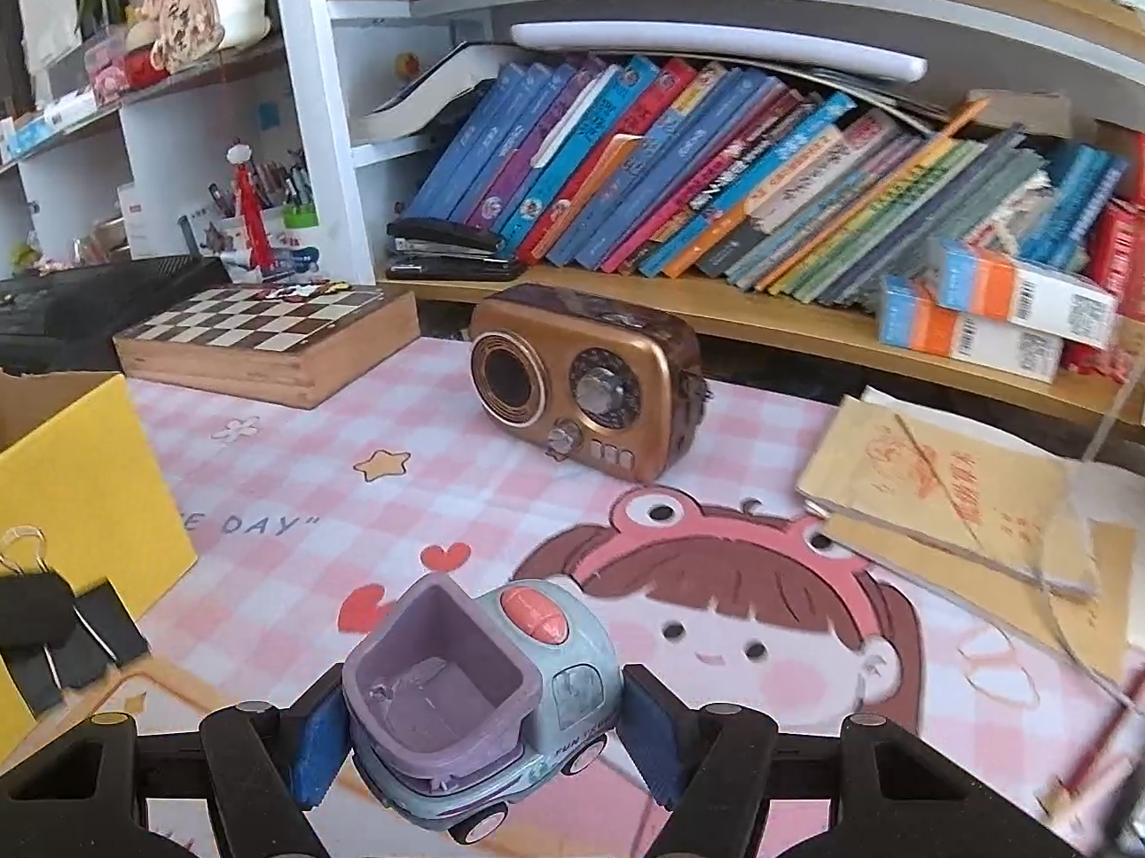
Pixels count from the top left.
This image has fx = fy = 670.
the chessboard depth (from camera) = 19.5in
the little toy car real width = 2.0in
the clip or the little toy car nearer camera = the little toy car
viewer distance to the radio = 12.9in
